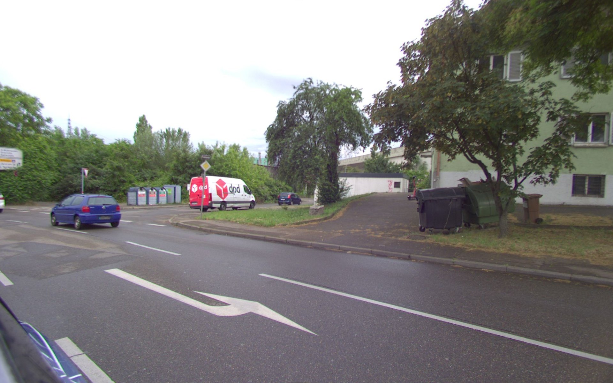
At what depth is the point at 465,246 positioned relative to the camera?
8520 millimetres

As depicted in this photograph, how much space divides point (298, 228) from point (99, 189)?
104ft

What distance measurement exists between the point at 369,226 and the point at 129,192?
31.7 metres

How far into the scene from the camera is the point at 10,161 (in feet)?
88.9

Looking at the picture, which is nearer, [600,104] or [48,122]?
[600,104]

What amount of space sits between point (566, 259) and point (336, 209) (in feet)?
30.9

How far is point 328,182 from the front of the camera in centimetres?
1578

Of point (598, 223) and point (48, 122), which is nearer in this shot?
point (598, 223)

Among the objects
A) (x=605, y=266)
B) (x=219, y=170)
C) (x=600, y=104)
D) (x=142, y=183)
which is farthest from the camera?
(x=219, y=170)

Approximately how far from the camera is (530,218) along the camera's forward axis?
33.5ft

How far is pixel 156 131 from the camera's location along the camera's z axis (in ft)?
143

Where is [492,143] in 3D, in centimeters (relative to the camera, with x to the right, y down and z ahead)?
(565, -136, 942)

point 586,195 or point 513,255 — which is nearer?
point 513,255

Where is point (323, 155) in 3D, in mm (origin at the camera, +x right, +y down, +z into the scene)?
(1123, -1746, 16585)

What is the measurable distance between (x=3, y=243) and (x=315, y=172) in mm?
11737

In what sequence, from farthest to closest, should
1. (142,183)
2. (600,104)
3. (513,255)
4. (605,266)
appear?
(142,183) > (600,104) > (513,255) > (605,266)

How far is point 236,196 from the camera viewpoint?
25659 millimetres

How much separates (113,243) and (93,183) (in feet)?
102

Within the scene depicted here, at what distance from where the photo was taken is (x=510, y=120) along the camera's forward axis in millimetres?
8742

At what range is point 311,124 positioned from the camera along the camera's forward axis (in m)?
18.8

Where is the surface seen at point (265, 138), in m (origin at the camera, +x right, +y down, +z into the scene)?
(-2.10, -2.87, 18.27)

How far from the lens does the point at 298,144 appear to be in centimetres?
1624

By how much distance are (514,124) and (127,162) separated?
39868 mm
